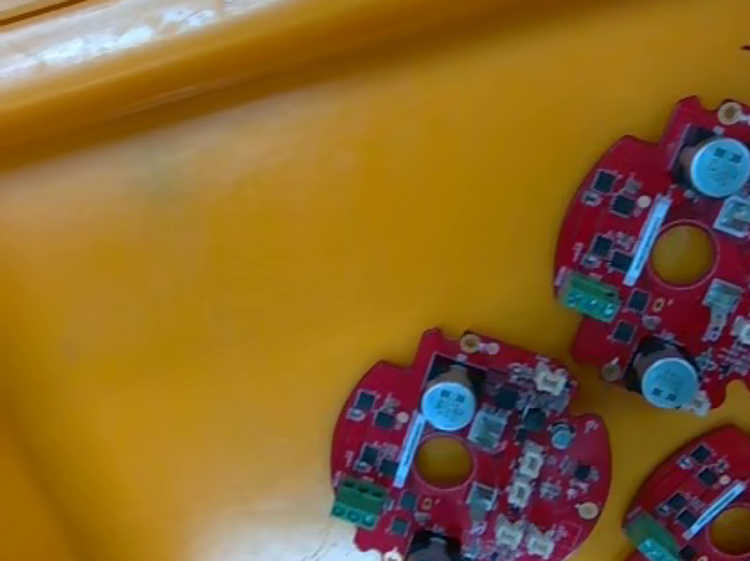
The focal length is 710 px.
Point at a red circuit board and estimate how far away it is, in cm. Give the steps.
Location: (517, 403)
Endpoints: (343, 412), (597, 513)
Size in pixels = √((597 - 343)² + (513 - 412)²) = 273 px
Real size ≈ 9.0 cm
Depth = focal length · real size / size in pixels = 710 · 9.0 / 273 = 23.4 cm
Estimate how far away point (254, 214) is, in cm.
21.1
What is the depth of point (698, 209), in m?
0.208
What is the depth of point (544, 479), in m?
0.230
